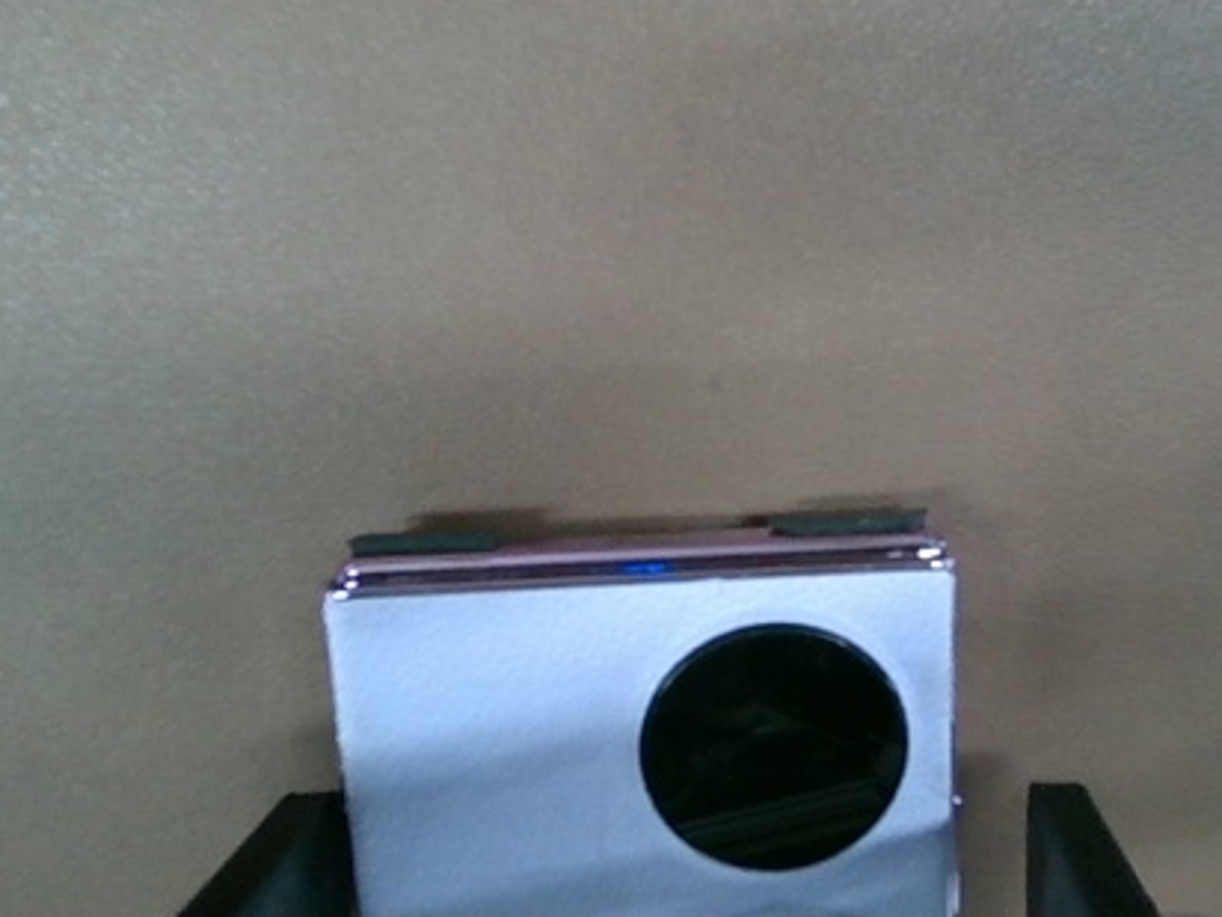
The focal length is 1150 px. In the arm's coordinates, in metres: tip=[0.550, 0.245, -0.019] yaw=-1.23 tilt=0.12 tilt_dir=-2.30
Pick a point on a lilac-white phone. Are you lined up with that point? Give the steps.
Lilac-white phone: pixel (505, 793)
Spot straight below the gripper: (693, 809)
Offset right in the image ≈ -0.021 m
Offset up in the image ≈ 0.017 m
Image right, in the arm's axes = (cos(yaw), sin(yaw)) = (cos(-1.23), sin(-1.23)) = (0.334, -0.942)
Image up, in the arm's axes = (-sin(yaw), cos(yaw)) = (0.942, 0.334)
Move = offset right × image right + offset up × image up = -0.021 × (0.334, -0.942) + 0.017 × (0.942, 0.334) = (0.009, 0.025) m
New position = tip + move = (0.550, 0.245) + (0.009, 0.025) = (0.559, 0.270) m
Length of the move = √(0.009² + 0.025²) = 0.027 m
Lined up (within 0.02 m)? 0.027 ≥ 0.02, so no
